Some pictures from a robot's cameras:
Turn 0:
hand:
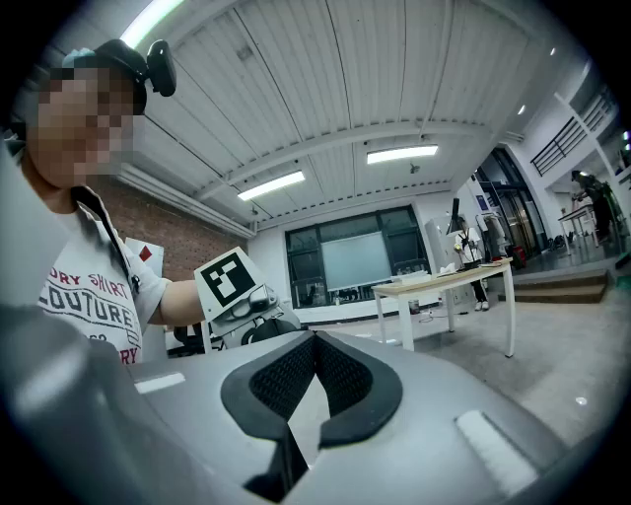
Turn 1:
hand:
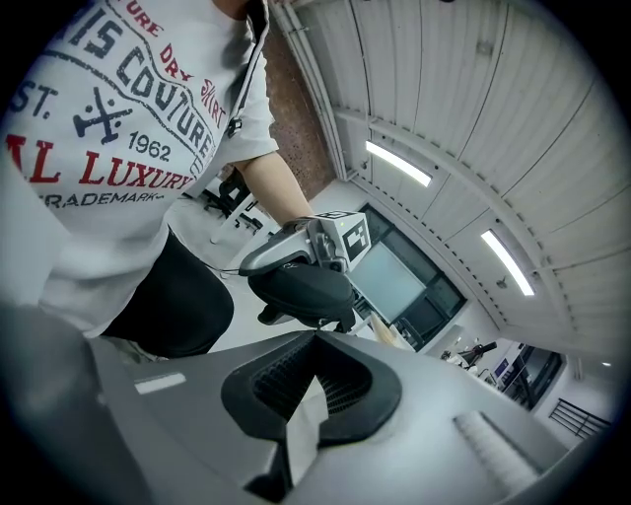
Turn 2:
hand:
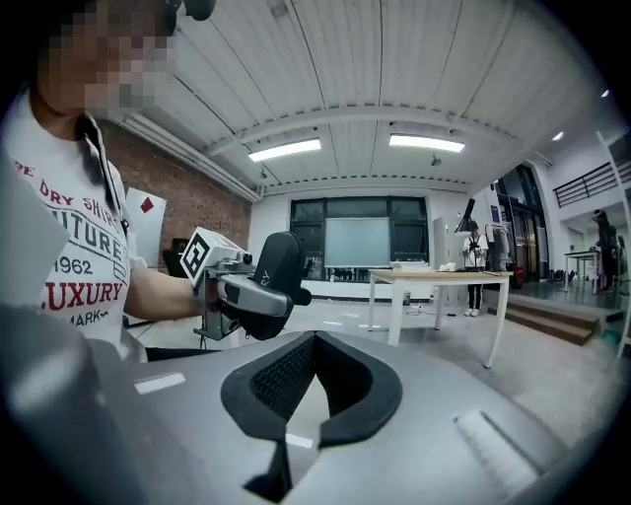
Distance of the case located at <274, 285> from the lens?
17.5 cm
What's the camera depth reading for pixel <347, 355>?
7.1 cm
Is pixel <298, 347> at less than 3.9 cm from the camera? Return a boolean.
false
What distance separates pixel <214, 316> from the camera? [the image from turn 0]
14.7 cm
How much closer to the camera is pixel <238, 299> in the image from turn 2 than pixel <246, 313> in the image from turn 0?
2.8 cm
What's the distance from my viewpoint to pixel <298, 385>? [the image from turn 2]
8.0 cm
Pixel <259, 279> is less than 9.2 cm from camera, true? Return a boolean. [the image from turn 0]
false
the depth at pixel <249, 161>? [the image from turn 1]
27.3 cm
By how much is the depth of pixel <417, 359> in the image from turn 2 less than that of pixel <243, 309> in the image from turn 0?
12.2 cm
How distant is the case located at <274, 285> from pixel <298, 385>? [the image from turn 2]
11.4 cm
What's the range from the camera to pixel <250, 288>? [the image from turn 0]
17.7 cm
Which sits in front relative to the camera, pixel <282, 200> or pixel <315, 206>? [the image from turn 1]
pixel <282, 200>
